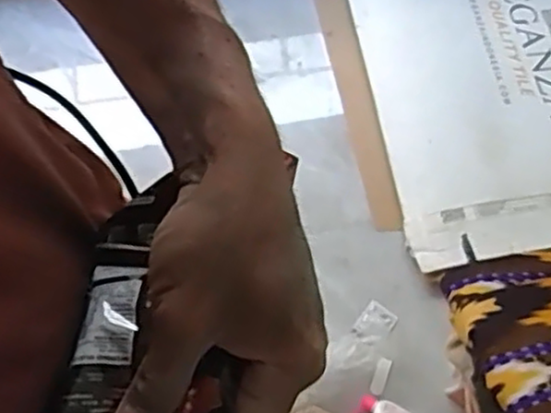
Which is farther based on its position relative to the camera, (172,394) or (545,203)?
(545,203)

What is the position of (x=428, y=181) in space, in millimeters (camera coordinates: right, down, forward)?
(303, -51, 1379)

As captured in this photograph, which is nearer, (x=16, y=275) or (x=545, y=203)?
(x=16, y=275)

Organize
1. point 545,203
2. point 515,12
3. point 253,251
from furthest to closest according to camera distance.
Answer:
1. point 515,12
2. point 545,203
3. point 253,251

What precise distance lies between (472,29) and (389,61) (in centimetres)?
20.3

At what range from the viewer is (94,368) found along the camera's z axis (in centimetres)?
31.5

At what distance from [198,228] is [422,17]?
1.343 metres

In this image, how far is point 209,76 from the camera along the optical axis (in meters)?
0.306

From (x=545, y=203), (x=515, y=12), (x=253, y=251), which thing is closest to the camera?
(x=253, y=251)

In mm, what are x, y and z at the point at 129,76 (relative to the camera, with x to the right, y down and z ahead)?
(-68, -62, 340)

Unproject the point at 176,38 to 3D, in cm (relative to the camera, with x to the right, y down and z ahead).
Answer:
(-4.3, -7.4, 31.6)

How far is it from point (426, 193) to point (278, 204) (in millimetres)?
1112

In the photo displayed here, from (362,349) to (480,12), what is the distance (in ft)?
2.605

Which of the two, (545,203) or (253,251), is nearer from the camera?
(253,251)

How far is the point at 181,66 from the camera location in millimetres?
316

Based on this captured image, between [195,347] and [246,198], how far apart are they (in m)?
0.062

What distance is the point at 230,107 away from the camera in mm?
301

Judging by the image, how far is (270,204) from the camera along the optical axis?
296mm

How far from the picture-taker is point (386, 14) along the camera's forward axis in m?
1.510

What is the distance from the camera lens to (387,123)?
4.719ft

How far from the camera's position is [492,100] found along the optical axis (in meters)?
1.445

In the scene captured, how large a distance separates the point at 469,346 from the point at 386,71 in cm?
67.7

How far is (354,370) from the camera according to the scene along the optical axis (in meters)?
1.239
